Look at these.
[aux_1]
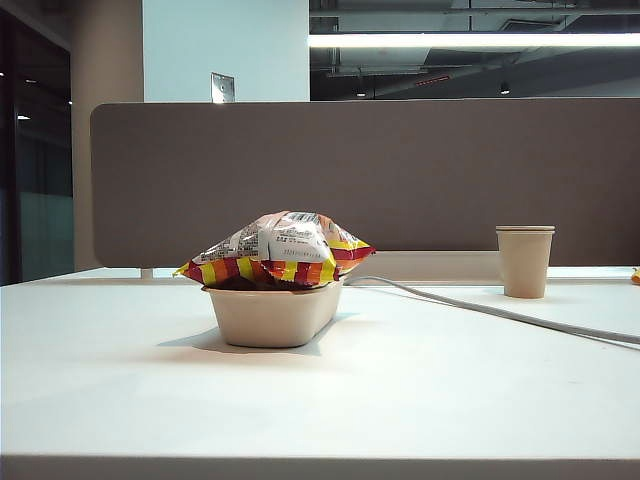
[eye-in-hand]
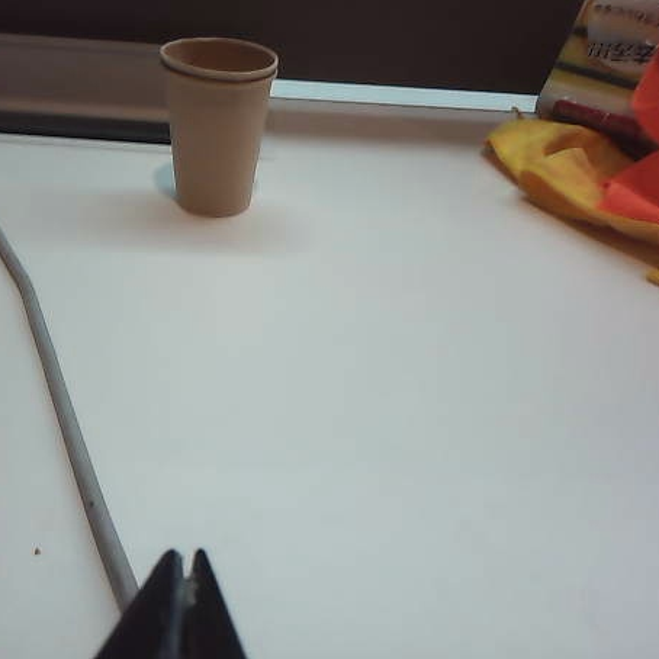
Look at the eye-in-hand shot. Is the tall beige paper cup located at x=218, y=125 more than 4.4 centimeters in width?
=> Yes.
